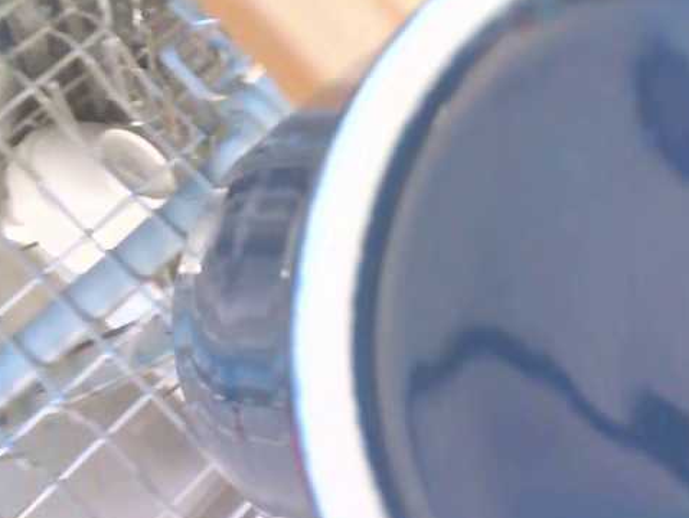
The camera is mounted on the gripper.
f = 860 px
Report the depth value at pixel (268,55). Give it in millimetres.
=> Its depth is about 223 millimetres.
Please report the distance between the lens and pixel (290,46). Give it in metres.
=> Roughly 0.212 metres from the viewpoint.
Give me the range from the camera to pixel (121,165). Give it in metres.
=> 0.699 metres, roughly.
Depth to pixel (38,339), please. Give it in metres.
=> Roughly 0.463 metres.
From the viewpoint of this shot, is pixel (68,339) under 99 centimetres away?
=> yes
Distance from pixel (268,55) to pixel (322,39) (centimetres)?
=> Close to 1.8 centimetres.
